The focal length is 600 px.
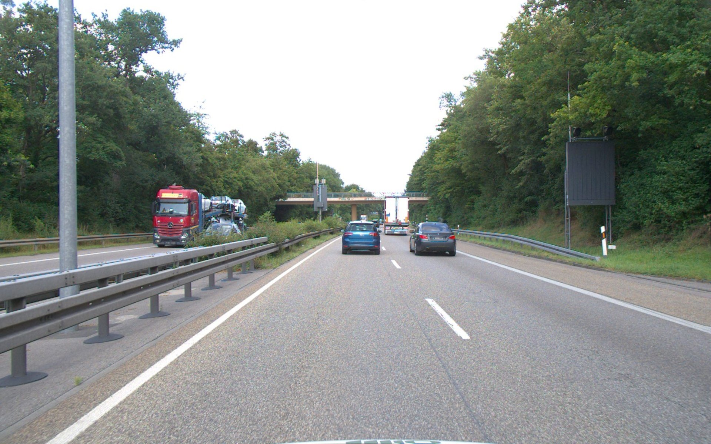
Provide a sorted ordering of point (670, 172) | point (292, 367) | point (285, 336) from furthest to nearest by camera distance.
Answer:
point (670, 172), point (285, 336), point (292, 367)

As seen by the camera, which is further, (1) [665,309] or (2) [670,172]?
(2) [670,172]

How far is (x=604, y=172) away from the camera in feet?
86.1

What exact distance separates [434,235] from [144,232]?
37611 millimetres

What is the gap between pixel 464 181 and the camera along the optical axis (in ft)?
218

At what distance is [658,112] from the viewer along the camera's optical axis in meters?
23.0

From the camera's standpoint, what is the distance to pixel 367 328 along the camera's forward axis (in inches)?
345

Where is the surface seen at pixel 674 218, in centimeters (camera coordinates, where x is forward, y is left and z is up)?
(2181, -1143, 0)

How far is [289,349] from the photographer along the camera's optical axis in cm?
731

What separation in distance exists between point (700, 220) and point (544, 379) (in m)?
18.5

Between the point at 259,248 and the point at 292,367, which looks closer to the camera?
the point at 292,367

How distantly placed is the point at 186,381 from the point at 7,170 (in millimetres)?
33456

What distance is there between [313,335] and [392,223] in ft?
178

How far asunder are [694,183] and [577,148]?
6.49m

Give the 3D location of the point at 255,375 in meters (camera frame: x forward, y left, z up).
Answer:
(6.14, 1.09, -1.54)

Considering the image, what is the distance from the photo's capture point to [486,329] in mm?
8751

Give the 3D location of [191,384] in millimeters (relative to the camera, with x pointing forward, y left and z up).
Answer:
(5776, 1643, -1530)

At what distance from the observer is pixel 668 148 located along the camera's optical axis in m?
22.8

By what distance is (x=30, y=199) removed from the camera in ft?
130

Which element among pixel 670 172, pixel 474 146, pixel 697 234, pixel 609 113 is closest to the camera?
pixel 697 234

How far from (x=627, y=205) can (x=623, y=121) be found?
335 cm

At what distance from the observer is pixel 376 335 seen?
8.17 meters
